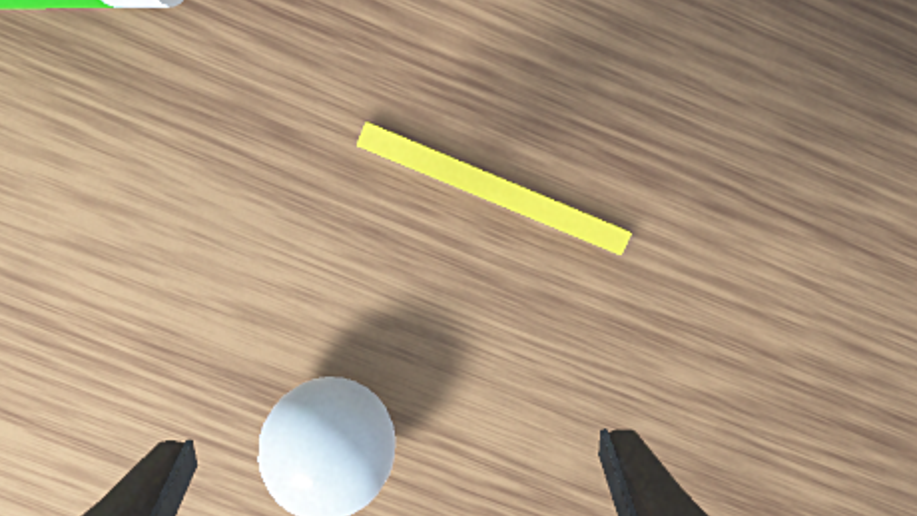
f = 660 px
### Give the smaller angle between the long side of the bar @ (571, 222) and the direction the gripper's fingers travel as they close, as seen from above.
about 24°

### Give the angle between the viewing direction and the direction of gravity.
about 13°

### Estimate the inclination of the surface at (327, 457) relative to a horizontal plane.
about 22°

